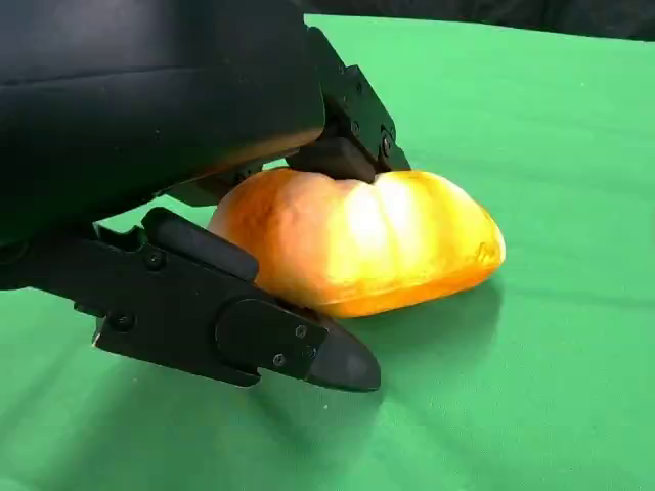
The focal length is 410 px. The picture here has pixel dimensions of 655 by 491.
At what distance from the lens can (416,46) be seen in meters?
0.391

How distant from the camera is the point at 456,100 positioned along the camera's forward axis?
0.299m

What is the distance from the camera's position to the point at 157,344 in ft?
0.273

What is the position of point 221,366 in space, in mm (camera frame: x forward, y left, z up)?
(92, 25, -27)

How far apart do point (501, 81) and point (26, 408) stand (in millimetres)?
358

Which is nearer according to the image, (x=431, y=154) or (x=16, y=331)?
(x=16, y=331)

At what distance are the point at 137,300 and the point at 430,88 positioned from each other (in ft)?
0.981

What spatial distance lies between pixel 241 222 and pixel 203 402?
2.74 inches

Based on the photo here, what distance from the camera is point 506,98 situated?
0.296 m

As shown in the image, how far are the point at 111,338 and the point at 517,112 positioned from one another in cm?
28.9

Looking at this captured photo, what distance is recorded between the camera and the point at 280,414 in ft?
0.458

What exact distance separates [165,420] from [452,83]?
1.009 feet

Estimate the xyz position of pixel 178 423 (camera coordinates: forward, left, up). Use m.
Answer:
(0.139, 0.054, -0.062)

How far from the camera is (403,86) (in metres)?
0.323

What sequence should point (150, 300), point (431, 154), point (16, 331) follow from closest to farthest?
1. point (150, 300)
2. point (16, 331)
3. point (431, 154)

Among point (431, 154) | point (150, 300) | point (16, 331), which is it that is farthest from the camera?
point (431, 154)

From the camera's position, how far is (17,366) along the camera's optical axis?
159 millimetres

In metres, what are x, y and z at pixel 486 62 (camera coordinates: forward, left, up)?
(0.349, -0.134, 0.162)

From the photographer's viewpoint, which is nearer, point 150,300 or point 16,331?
point 150,300

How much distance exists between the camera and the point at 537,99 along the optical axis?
29.2cm

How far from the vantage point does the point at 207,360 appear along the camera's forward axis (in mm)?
90
